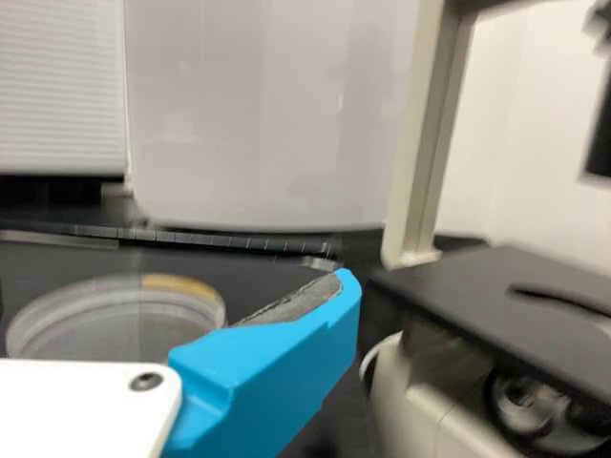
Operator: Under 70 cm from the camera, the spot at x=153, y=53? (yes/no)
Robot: yes
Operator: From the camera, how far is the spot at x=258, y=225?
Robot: around 40.7 cm
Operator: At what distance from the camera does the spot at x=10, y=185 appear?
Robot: around 48.2 cm
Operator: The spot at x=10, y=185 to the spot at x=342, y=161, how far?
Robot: around 37.2 cm
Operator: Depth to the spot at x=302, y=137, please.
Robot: around 39.1 cm
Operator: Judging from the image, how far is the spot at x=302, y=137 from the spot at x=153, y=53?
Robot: around 14.0 cm
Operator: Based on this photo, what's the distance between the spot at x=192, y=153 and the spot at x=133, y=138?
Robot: around 5.0 cm
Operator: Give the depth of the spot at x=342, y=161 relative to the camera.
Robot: around 40.2 cm
